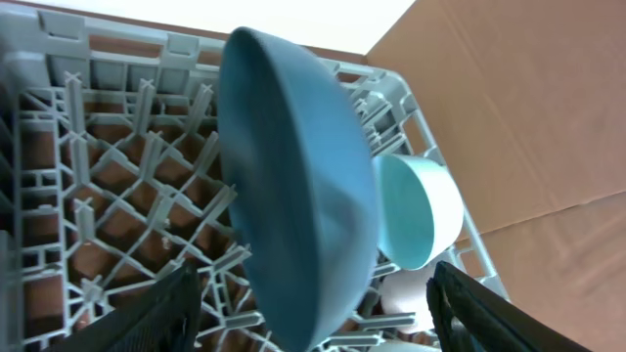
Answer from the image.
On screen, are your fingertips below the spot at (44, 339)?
No.
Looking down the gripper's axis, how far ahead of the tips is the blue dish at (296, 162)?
57 mm ahead.
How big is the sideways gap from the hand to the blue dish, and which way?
I'd say 6 mm left.
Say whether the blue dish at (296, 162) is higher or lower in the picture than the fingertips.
In the picture, the blue dish at (296, 162) appears higher than the fingertips.
